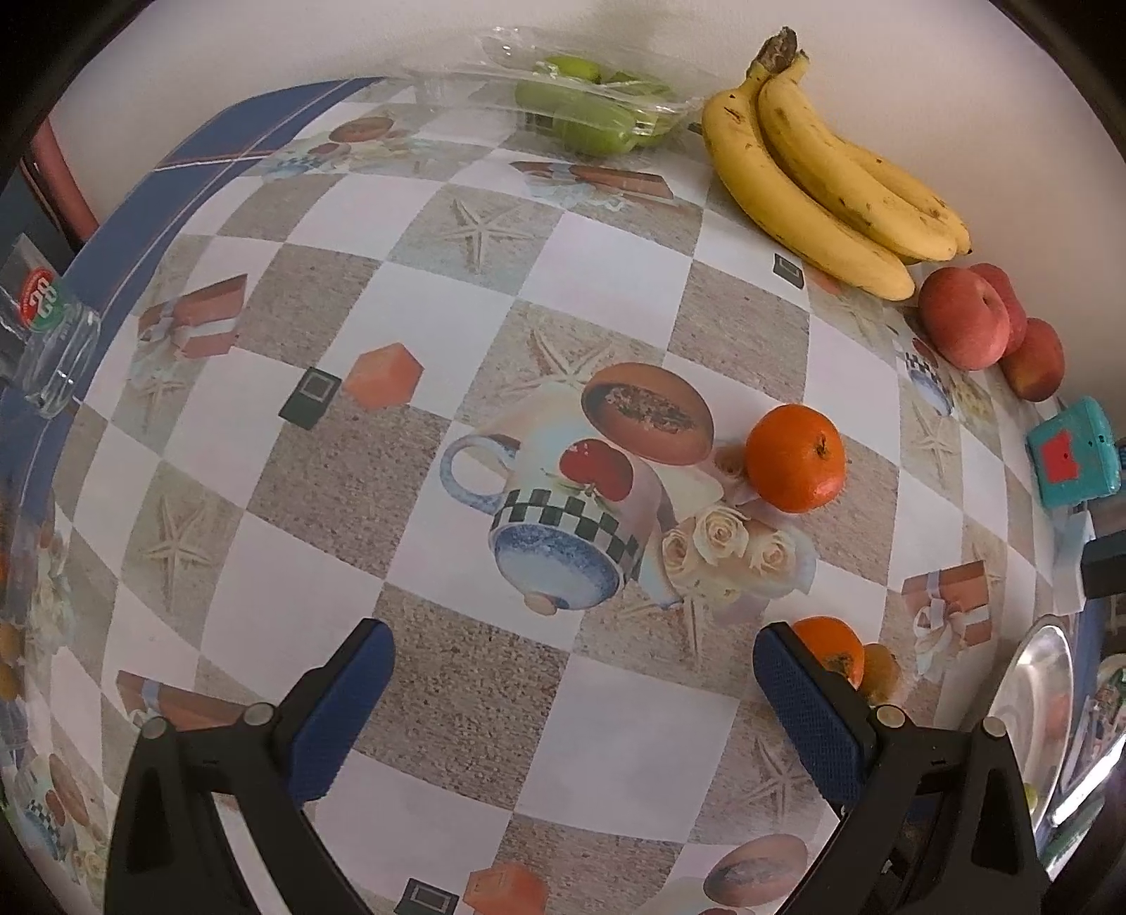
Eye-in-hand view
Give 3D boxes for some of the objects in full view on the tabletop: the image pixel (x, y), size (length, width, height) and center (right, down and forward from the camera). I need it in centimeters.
orange fruit: [795, 458]; [3.7, 3.2, 3.2]; [8.2, 0.2, 14.4] cm

